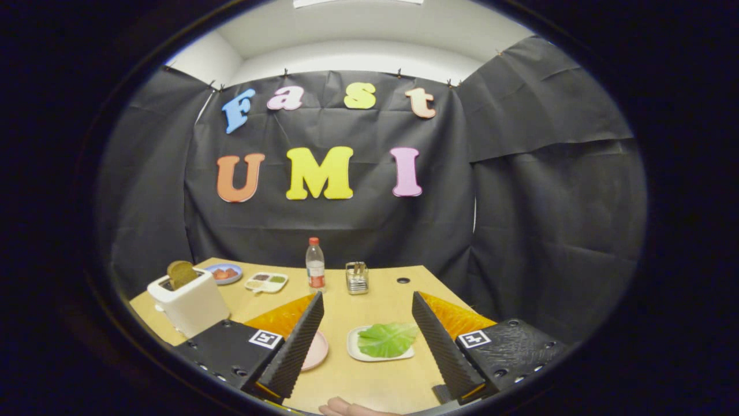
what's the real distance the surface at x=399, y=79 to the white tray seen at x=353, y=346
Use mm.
1619 millimetres.
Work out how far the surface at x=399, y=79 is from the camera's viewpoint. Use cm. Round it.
100 centimetres.
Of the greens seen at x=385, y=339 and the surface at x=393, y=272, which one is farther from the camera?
The surface at x=393, y=272.
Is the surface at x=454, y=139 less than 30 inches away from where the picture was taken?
No.
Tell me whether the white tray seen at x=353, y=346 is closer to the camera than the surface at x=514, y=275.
Yes.
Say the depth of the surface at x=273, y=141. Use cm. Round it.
88 centimetres.
